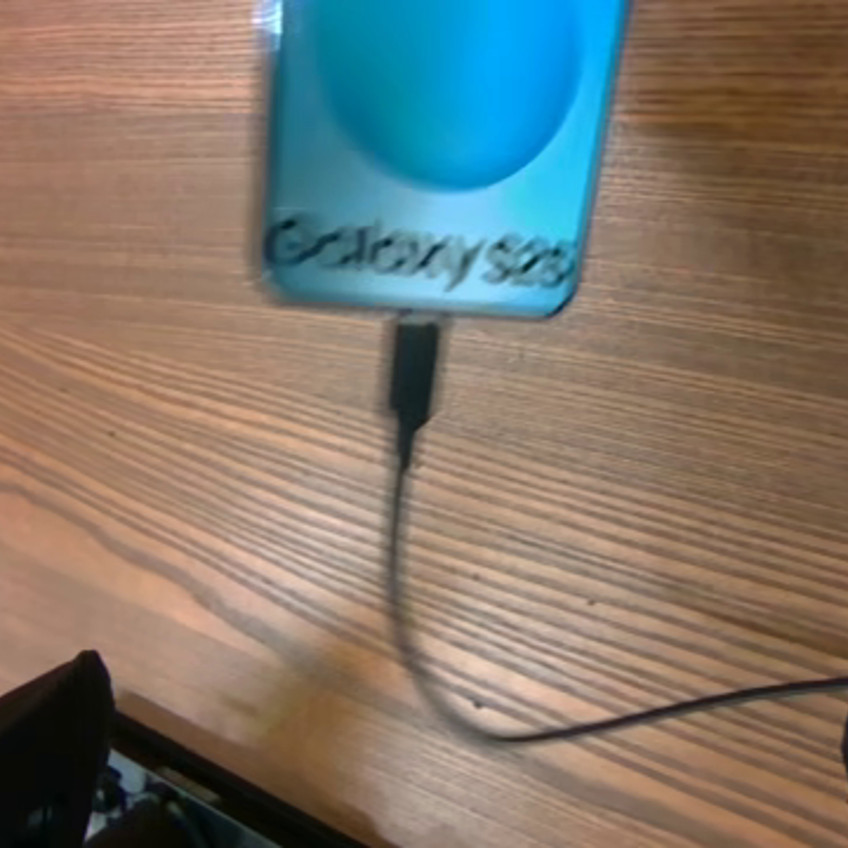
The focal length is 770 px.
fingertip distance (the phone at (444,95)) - 106 millimeters
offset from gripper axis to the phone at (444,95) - 7 millimeters to the left / 68 millimeters up
